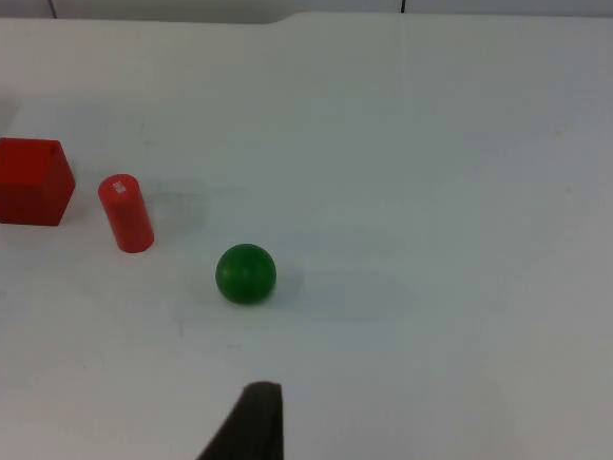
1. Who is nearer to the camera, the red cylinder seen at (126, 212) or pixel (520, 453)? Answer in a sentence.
Of the red cylinder seen at (126, 212) and pixel (520, 453), the lower depth value goes to pixel (520, 453).
